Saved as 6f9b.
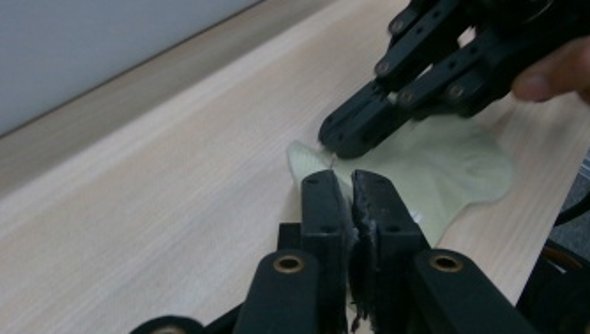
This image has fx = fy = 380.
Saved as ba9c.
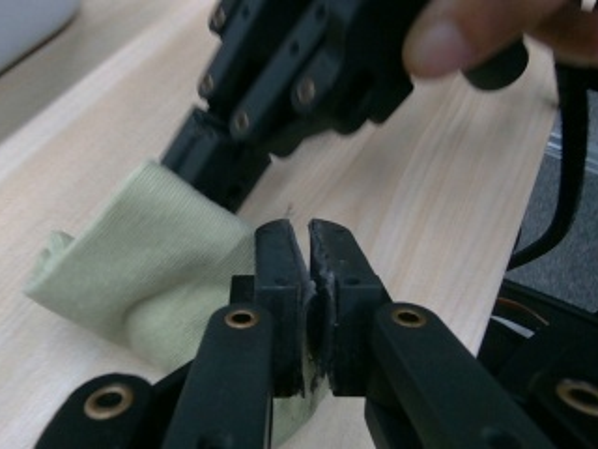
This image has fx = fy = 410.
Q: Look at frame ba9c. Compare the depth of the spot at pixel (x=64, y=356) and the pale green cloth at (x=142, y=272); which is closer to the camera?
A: the pale green cloth at (x=142, y=272)
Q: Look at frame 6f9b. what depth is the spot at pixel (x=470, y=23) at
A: 18.3 cm
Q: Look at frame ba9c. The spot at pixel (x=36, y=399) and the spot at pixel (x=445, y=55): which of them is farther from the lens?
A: the spot at pixel (x=36, y=399)
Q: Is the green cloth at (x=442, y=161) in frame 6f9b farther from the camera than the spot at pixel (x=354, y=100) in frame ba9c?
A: yes
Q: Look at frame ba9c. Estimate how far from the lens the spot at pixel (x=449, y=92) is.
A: 21.3 cm
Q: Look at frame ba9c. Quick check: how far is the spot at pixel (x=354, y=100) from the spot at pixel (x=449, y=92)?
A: 13.0 cm
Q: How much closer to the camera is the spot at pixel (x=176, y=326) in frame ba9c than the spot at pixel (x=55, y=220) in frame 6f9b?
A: 7.8 cm
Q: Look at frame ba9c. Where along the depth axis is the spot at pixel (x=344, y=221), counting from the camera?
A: 16.8 cm
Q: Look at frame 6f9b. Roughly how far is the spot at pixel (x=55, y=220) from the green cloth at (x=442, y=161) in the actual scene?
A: 20.2 cm
